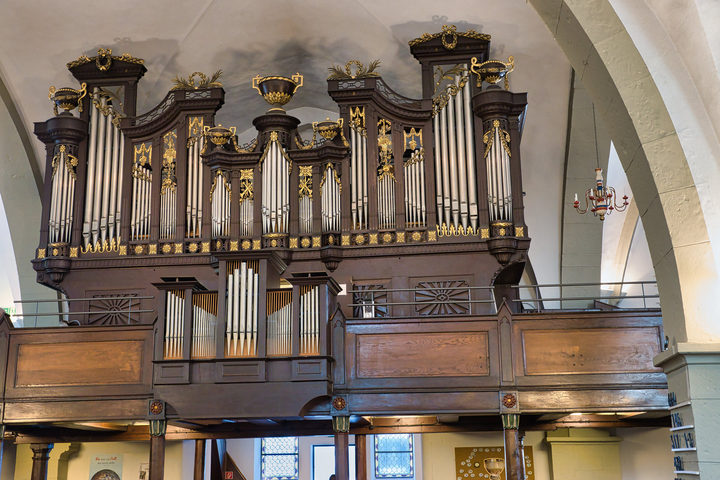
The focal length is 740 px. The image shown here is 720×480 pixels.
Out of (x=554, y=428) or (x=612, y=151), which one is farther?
(x=612, y=151)

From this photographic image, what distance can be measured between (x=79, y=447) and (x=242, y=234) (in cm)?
638

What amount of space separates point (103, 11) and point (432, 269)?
22.6 ft

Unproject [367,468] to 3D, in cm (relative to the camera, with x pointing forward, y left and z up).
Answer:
(1516, -15, -467)

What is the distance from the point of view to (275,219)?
11.2 metres

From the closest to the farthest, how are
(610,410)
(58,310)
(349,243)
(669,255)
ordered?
1. (669,255)
2. (610,410)
3. (349,243)
4. (58,310)

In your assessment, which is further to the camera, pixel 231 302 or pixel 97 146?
pixel 97 146

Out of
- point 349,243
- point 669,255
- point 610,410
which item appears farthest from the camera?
point 349,243

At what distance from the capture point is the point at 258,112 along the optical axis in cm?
1619

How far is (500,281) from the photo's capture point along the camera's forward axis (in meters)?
11.6

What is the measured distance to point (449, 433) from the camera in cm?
1369

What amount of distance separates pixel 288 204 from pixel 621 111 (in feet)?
22.8

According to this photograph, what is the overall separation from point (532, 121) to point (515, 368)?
19.0 feet

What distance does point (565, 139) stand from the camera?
1362 centimetres

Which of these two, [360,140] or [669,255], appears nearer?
[669,255]

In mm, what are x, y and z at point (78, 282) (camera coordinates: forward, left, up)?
(11359, 4300, -656)

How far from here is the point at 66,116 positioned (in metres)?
12.1

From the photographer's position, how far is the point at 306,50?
1443 cm

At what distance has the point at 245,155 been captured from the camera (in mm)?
11555

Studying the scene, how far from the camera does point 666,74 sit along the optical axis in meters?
4.76

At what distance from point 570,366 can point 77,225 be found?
770 cm

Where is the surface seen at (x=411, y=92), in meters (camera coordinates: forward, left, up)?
(14.53, -1.00, 2.88)

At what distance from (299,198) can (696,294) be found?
7464mm
